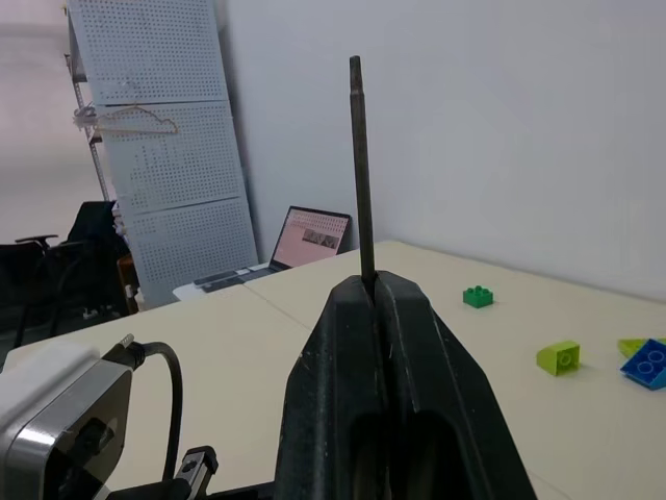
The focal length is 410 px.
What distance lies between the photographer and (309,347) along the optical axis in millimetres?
73

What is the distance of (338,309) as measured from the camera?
7.5 cm

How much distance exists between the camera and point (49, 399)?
0.120 metres

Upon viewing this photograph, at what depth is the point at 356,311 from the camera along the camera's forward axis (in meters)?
0.074

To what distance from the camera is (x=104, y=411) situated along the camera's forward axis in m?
0.132

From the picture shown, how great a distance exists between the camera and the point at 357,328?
0.232 feet

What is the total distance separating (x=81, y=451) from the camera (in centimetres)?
12.3

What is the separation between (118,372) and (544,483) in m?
0.320

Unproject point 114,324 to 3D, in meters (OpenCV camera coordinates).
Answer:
(-0.377, 0.130, 0.727)

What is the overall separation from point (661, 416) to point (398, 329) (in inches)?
16.63

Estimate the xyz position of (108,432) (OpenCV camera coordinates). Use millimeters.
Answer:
(-74, 61, 137)

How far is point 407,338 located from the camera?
0.223 ft

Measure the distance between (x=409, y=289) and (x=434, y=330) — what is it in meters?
0.013

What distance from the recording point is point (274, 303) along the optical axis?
72.6cm

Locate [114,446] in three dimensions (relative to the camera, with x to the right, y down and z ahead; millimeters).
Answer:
(-76, 70, 146)

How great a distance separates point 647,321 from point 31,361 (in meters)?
0.622
